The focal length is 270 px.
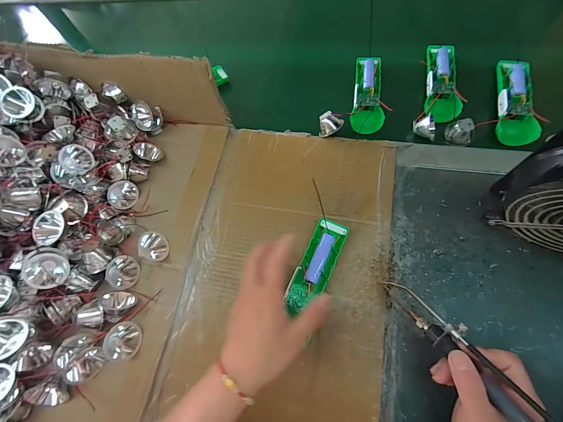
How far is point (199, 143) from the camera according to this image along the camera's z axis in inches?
17.41

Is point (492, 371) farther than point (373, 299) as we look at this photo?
No

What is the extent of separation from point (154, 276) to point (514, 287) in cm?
45.1

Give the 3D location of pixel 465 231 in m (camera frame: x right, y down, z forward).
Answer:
(0.237, 0.026, 0.348)

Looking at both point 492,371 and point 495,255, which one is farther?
point 495,255

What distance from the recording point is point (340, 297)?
0.345m

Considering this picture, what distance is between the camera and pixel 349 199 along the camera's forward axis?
15.21 inches

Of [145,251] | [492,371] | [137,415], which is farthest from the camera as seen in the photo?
[145,251]

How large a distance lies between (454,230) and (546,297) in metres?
0.114

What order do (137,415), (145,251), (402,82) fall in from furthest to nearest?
(402,82), (145,251), (137,415)

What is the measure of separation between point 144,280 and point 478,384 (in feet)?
1.273

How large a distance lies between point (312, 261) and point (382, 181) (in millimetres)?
154

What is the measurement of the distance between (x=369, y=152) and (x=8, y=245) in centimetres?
51.1

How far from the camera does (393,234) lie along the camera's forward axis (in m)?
0.363

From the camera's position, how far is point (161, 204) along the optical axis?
41.7 cm

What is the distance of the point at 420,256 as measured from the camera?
35.1 centimetres

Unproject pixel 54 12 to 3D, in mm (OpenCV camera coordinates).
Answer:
(-570, -501, 682)

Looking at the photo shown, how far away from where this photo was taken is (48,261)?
342 millimetres

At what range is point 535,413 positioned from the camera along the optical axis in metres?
0.211

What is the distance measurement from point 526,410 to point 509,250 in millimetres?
179

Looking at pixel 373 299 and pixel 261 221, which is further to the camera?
pixel 261 221

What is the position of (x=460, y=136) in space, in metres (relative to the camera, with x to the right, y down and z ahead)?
(0.254, -0.106, 0.385)

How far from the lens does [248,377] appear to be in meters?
0.240
